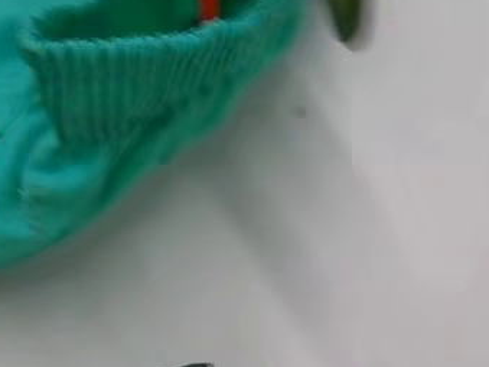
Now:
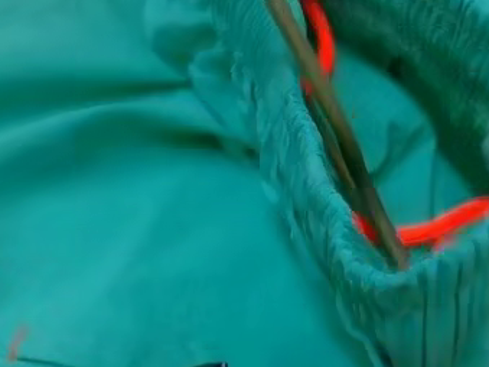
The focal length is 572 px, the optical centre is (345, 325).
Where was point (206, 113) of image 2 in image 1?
out of view
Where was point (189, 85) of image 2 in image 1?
out of view
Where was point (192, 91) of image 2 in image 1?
out of view
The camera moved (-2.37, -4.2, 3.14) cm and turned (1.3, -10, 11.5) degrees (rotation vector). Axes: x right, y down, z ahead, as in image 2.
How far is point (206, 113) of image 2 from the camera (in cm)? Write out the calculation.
In image 1: out of view, so can't triangulate
Depth ≈ 18.3 cm
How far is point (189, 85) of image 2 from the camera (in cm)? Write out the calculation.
In image 1: out of view, so can't triangulate
Depth ≈ 18.6 cm
